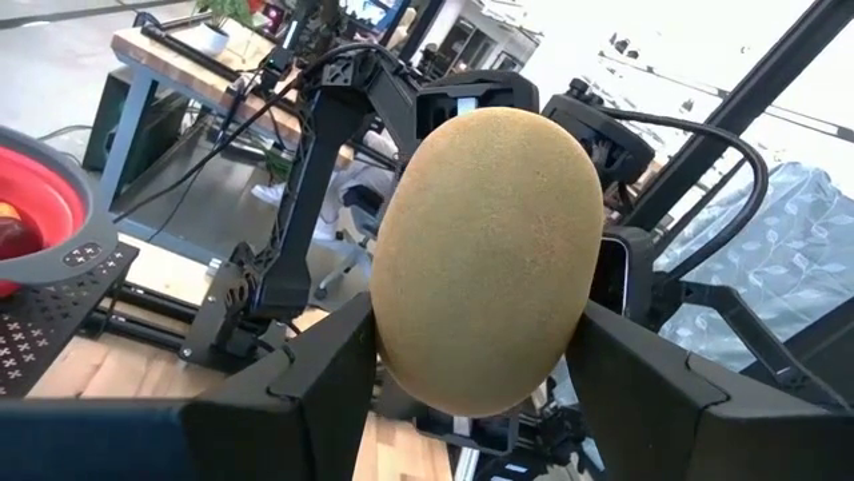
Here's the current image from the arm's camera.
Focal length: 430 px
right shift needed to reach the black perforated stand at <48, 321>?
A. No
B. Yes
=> A
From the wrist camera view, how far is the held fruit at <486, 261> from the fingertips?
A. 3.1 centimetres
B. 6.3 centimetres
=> A
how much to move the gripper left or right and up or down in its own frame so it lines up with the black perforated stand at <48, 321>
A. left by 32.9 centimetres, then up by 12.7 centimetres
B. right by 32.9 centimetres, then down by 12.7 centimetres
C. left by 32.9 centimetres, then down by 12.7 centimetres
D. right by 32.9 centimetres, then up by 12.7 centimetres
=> C
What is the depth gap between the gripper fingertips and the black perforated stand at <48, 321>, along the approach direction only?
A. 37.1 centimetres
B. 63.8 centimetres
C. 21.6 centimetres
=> C
